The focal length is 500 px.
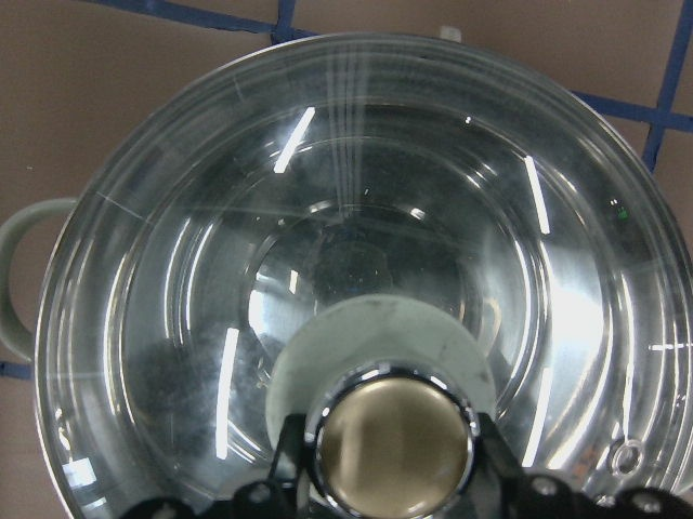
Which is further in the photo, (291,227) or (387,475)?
(291,227)

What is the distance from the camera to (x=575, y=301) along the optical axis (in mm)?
226

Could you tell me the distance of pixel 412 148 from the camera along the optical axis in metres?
0.239

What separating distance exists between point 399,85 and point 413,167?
60 mm

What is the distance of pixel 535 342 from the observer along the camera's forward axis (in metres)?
0.251

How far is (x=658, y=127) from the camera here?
313 mm

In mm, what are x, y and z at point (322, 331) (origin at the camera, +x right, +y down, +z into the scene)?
(-10, 25, 164)

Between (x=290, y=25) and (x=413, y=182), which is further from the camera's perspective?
(x=290, y=25)

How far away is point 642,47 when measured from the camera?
307mm

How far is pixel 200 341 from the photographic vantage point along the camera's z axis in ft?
0.806

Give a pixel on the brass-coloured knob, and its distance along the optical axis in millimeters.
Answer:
(392, 443), 137 millimeters

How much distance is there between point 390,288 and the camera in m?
0.273

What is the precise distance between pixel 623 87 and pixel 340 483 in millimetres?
295

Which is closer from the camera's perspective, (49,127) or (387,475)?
(387,475)

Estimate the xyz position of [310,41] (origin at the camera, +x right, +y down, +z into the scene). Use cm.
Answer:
(-1.5, -7.6, 17.7)

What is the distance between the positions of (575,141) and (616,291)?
6.5 cm

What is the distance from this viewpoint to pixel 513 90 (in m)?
0.183

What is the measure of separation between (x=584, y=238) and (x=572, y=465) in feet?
0.319
